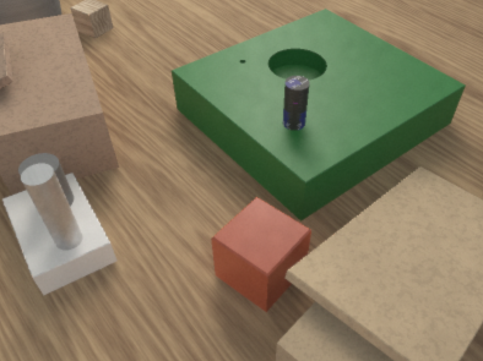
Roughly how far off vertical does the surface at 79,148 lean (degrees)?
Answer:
0°.
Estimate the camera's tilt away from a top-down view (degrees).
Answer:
44°.
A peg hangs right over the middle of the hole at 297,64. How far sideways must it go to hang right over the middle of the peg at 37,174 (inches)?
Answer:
8 in.
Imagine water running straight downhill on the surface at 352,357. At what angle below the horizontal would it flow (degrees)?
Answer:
0°.
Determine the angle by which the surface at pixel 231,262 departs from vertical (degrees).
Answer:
0°.
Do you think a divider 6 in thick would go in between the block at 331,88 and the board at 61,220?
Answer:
Nope.
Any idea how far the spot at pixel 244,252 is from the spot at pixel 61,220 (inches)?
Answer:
4 in.
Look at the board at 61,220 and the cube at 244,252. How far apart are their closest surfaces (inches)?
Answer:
2 in.
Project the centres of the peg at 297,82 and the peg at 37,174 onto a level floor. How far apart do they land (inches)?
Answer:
6 in.
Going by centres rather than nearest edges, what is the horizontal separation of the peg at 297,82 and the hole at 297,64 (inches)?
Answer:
3 in.
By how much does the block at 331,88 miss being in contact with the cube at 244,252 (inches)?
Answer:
1 in.
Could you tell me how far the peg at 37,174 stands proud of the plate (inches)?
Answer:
2 in.
